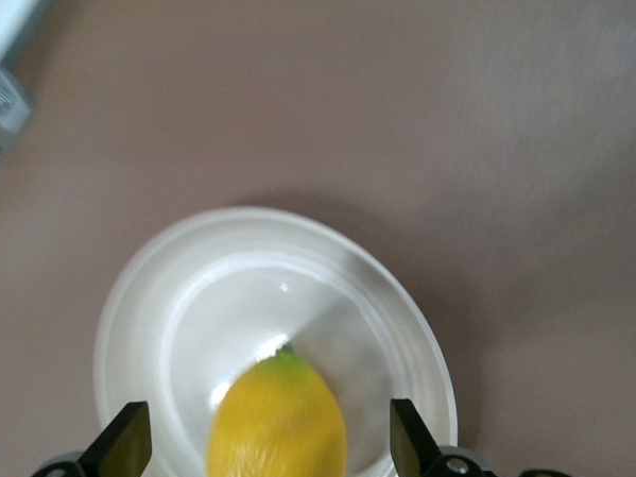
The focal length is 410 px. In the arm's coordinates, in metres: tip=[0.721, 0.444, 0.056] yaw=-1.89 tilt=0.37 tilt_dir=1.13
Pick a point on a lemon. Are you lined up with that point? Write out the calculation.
Lemon: at (276, 452)
Spot straight below the gripper: (280, 397)
Gap right in the image ≈ 0.003 m
Gap up in the image ≈ -0.018 m
Image right, in the arm's axes = (cos(yaw), sin(yaw)) = (cos(-1.89), sin(-1.89)) = (-0.314, -0.949)
Image up, in the arm's axes = (-sin(yaw), cos(yaw)) = (0.949, -0.314)
Move = gap right * image right + gap up * image up = 0.003 * (-0.314, -0.949) + (-0.018) * (0.949, -0.314) = (-0.018, 0.003) m
Goal = tip + move = (0.721, 0.444) + (-0.018, 0.003) = (0.703, 0.447) m
Length of the move = sqrt((-0.018)^2 + 0.003^2) = 0.018 m
Lined up (within 0.02 m)? 0.018 < 0.02, so yes
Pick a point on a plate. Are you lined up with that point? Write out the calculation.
Plate: at (236, 282)
Spot straight below the gripper: (280, 397)
Gap right in the image ≈ -0.037 m
Gap up in the image ≈ 0.044 m
Image right, in the arm's axes = (cos(yaw), sin(yaw)) = (cos(-1.89), sin(-1.89)) = (-0.314, -0.949)
Image up, in the arm's axes = (-sin(yaw), cos(yaw)) = (0.949, -0.314)
Move = gap right * image right + gap up * image up = -0.037 * (-0.314, -0.949) + 0.044 * (0.949, -0.314) = (0.053, 0.021) m
Goal = tip + move = (0.721, 0.444) + (0.053, 0.021) = (0.774, 0.465) m
Length of the move = sqrt(0.053^2 + 0.021^2) = 0.057 m
Lined up (within 0.02 m)? 0.057 >= 0.02, so no
